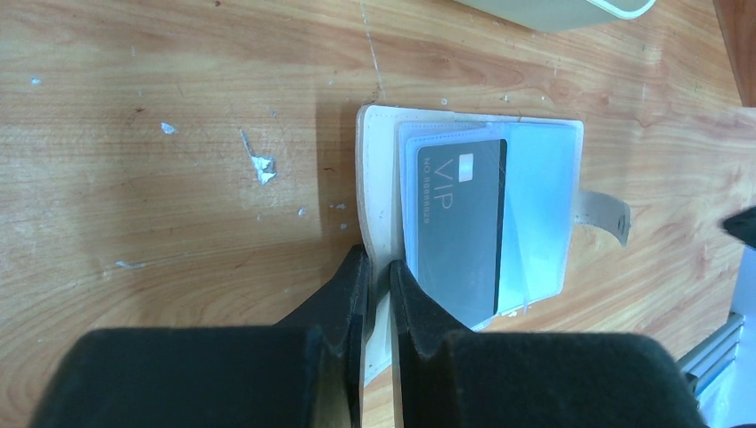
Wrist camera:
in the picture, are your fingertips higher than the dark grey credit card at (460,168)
no
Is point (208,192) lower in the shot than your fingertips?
no
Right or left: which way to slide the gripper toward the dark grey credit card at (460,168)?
right
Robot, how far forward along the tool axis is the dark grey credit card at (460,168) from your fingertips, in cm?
3.6
